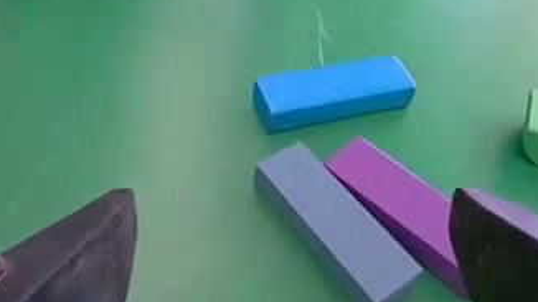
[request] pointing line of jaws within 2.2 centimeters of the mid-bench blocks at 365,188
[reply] no
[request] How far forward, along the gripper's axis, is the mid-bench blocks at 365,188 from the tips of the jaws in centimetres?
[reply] about 9.8 centimeters
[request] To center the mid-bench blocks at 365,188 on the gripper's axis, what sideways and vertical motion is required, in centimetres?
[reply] right by 3.3 centimeters, down by 4.3 centimeters
